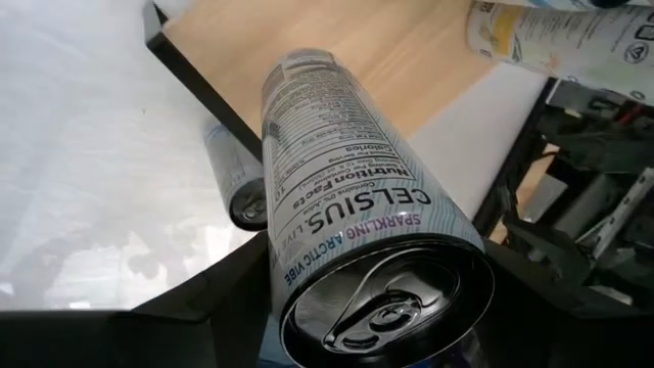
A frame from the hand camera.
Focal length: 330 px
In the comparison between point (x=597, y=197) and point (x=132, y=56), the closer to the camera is point (x=132, y=56).
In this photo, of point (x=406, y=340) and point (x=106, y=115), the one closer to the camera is point (x=406, y=340).
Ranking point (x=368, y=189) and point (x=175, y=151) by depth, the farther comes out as point (x=175, y=151).
